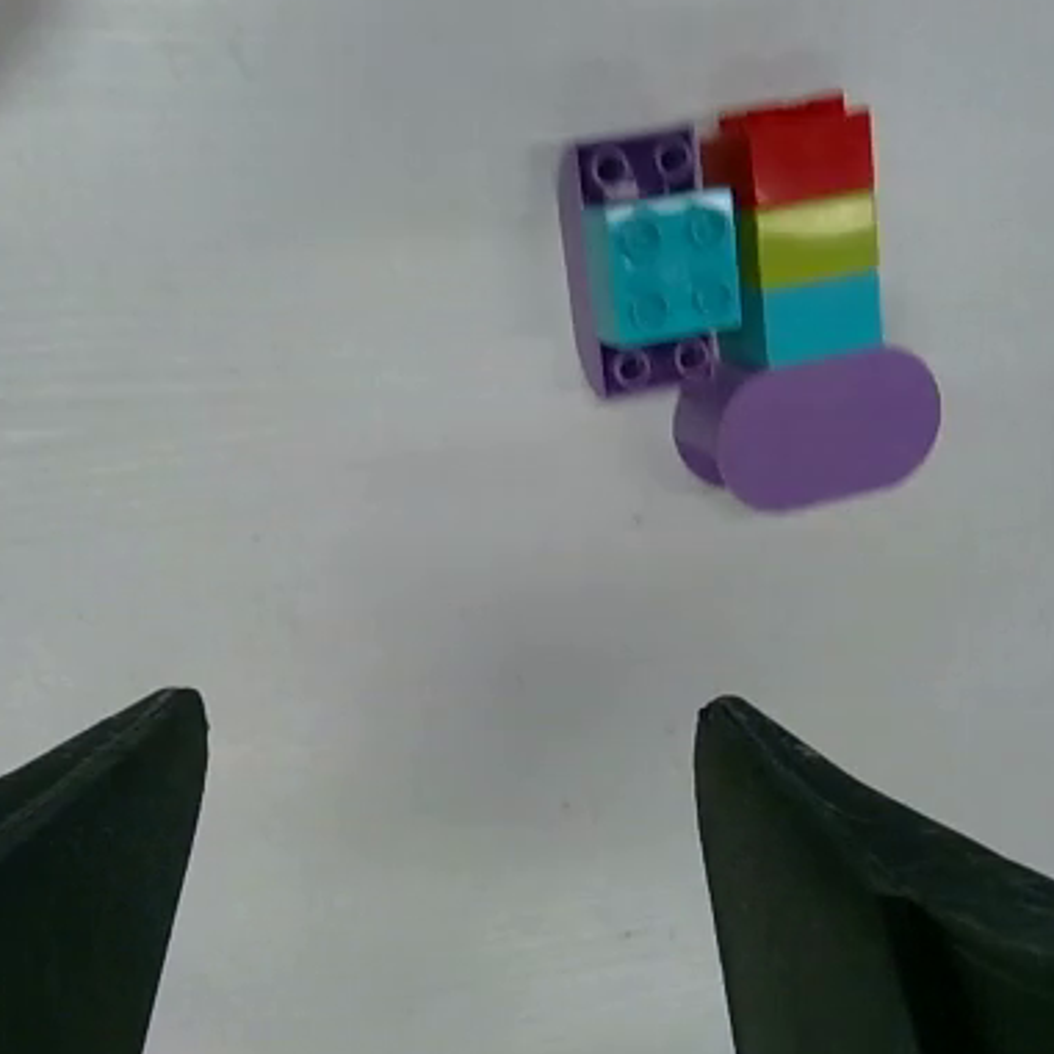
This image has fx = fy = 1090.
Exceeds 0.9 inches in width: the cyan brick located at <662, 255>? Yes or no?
yes

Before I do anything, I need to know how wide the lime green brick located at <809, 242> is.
About 0.7 inches across.

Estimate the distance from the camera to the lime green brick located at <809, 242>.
It's roughly 10.3 inches from the lens.

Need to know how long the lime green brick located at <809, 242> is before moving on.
1.3 inches, roughly.

